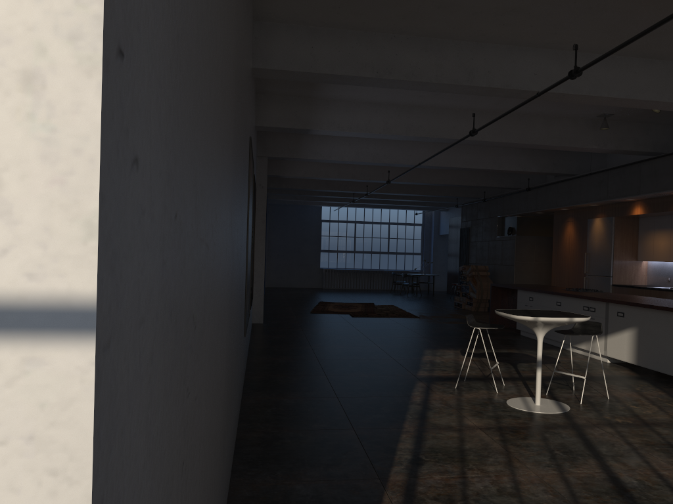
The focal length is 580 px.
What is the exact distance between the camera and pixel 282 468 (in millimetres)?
4001

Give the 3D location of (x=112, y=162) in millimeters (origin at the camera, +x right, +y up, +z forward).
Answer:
(-271, 111, 633)

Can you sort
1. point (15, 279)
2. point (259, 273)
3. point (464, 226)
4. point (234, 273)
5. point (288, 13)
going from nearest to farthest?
point (15, 279) → point (234, 273) → point (288, 13) → point (259, 273) → point (464, 226)

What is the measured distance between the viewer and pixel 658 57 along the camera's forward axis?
6.98 m

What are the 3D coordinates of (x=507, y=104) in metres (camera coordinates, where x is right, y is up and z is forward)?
(2.33, 2.57, 9.31)

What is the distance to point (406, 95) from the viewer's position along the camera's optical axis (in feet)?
29.4

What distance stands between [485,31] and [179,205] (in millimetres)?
5976

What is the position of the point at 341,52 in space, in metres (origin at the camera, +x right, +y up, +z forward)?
(-0.22, 2.34, 6.41)

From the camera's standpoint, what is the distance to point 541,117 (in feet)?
32.6

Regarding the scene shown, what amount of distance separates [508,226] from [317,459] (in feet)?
43.0

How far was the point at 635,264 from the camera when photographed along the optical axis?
12.1 metres

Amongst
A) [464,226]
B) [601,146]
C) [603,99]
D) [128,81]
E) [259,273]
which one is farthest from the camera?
[464,226]

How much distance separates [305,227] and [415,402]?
64.9ft

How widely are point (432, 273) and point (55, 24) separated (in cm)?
2550

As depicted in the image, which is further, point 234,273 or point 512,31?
point 512,31

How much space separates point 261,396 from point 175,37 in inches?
209

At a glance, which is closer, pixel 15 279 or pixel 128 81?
pixel 15 279

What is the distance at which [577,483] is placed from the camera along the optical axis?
3.88 meters

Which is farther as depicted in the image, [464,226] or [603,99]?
[464,226]

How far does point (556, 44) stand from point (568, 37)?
23 cm

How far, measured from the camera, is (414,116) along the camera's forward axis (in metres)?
9.55

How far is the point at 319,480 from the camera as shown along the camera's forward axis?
3812mm

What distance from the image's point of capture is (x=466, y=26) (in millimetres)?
6229
